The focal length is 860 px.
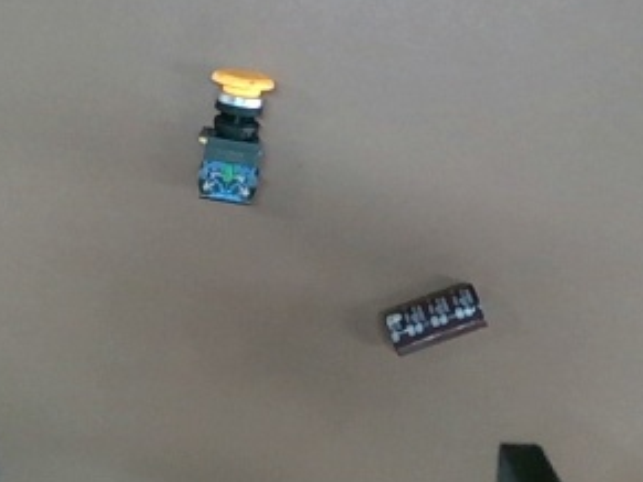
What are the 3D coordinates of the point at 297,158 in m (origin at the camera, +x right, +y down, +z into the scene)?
(-0.016, -0.055, 0.551)

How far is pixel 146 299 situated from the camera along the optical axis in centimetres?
57.5

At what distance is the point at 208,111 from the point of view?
0.543m

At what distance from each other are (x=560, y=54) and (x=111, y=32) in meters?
0.285

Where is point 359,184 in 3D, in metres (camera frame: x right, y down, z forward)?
(0.024, -0.038, 0.555)

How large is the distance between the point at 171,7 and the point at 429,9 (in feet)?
0.535

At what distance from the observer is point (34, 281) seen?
57.2 centimetres

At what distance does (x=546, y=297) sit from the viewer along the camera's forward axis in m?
0.575

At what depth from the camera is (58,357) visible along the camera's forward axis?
58.5cm

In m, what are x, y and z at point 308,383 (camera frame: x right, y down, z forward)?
(-0.009, 0.095, 0.590)

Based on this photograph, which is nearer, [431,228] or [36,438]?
[431,228]

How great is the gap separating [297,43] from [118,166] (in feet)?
0.463

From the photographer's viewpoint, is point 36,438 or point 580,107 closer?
point 580,107

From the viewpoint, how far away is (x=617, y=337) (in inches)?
22.90

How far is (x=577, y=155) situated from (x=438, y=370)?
0.556ft

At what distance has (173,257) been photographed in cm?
56.8

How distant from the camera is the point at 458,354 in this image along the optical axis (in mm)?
585

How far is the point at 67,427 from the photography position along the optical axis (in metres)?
0.598

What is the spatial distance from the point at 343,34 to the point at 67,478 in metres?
0.358

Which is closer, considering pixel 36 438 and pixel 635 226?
pixel 635 226

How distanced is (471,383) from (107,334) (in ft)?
0.812
